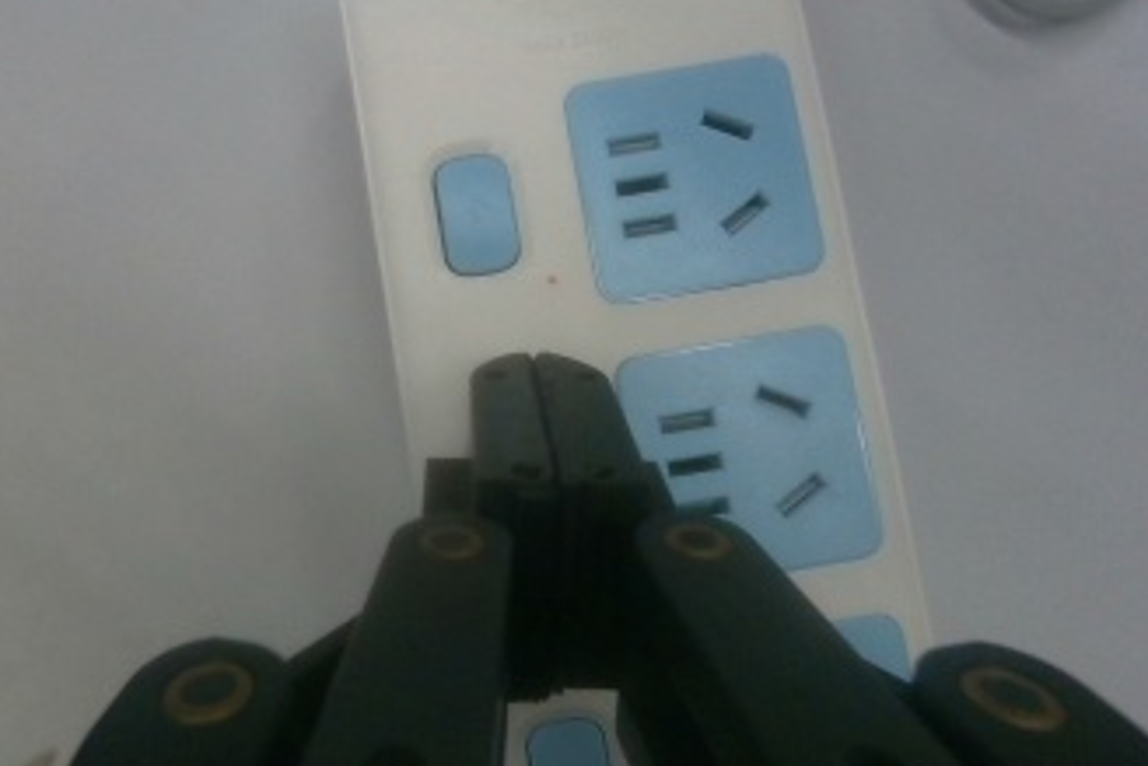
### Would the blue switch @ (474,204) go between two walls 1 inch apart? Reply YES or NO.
YES

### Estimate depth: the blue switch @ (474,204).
I'd say 11.4 centimeters.

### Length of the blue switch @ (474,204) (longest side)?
Roughly 1.8 centimeters at its longest.

